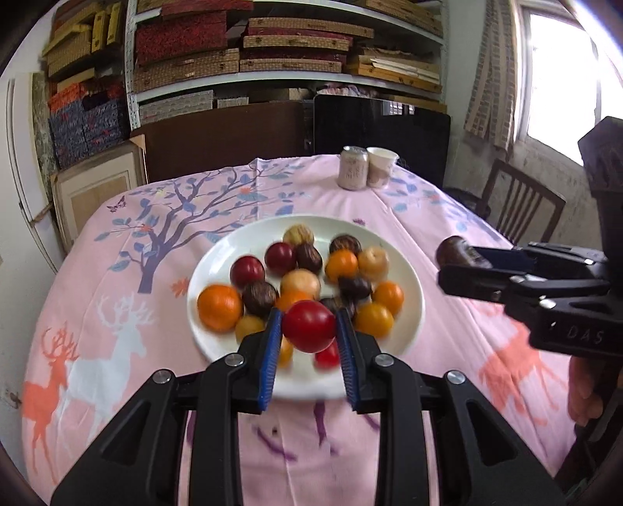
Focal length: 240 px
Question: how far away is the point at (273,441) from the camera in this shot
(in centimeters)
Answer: 15.4 centimeters

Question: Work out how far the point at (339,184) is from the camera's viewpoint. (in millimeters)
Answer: 534 millimeters

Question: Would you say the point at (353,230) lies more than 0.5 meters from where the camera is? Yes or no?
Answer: no

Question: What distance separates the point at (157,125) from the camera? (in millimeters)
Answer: 872 millimeters

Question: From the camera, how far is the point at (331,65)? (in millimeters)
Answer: 965 millimeters

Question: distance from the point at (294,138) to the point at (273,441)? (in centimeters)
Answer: 125.3 centimeters

